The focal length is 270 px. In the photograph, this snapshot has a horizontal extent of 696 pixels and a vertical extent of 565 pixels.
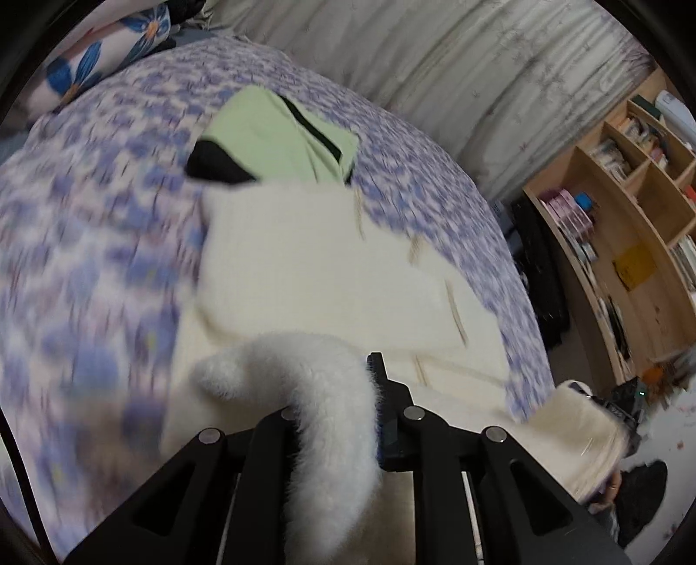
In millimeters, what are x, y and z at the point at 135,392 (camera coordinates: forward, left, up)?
(155, 167, -77)

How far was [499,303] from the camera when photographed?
0.668 meters

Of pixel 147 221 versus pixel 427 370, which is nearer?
pixel 147 221

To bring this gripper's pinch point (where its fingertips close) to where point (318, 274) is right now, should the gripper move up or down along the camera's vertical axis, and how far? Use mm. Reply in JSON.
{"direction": "up", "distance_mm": 60}

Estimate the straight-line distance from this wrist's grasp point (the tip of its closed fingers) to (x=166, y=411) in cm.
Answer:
15.8

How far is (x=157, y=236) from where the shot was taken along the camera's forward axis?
0.759ft

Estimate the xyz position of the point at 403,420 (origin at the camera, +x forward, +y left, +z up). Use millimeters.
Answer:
(81, -19, -41)

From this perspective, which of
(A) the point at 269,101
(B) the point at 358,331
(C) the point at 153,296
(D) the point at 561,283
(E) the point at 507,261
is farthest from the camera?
(D) the point at 561,283

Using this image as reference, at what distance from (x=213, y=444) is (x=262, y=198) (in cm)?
30.5

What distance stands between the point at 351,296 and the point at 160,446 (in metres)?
0.273

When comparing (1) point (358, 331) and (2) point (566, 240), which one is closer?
(1) point (358, 331)

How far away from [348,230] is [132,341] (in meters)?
0.323

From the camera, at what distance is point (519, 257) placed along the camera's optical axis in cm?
122.1

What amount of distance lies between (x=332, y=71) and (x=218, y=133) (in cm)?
109.0

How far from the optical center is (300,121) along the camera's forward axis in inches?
18.10

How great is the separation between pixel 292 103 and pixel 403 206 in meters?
0.348

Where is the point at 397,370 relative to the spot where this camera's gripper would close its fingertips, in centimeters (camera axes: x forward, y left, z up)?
(18.8, -6.3, -5.8)

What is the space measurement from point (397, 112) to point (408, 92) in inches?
5.29

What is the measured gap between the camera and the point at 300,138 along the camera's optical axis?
16.90 inches

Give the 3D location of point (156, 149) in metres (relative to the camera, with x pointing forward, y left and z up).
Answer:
(0.281, 0.282, 0.218)

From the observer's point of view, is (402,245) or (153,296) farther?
(402,245)

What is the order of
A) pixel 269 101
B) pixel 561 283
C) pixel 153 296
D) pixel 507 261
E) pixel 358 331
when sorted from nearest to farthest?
pixel 153 296, pixel 358 331, pixel 269 101, pixel 507 261, pixel 561 283

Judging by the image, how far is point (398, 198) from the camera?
0.596 meters

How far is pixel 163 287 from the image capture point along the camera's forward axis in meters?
0.215

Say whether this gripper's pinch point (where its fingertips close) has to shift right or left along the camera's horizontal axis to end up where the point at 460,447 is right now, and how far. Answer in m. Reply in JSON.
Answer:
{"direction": "right", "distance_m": 0.037}

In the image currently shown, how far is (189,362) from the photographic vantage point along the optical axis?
200mm

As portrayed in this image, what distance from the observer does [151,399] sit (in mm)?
161
